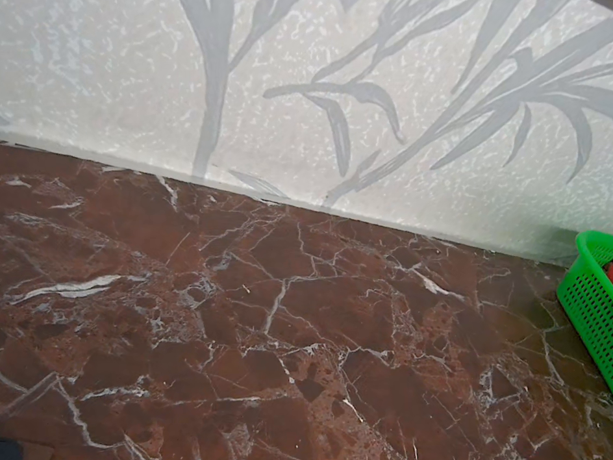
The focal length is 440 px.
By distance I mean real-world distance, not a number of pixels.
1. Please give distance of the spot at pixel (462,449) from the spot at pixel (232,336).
27.0 centimetres
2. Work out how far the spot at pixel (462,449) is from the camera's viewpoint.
46.9 centimetres
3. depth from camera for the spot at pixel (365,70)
56.4 centimetres
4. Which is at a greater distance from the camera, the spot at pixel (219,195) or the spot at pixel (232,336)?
The spot at pixel (219,195)
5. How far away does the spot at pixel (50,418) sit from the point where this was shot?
33.7 centimetres
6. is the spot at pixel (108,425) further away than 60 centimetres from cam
Nope
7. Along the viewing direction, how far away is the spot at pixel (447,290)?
64.4 centimetres
